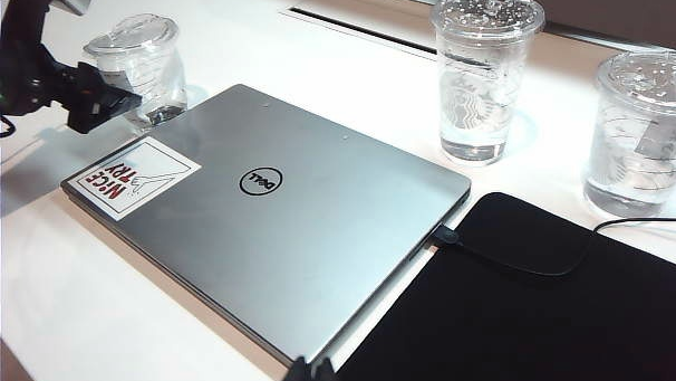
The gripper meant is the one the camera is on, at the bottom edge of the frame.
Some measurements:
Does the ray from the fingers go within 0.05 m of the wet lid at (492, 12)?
no
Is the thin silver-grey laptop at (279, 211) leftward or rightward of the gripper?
left
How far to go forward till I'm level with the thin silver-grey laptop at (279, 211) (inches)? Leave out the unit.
11.7
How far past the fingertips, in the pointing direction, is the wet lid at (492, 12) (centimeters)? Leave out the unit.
38.3
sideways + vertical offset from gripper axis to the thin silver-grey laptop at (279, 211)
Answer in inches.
2.8 left, 6.7 down
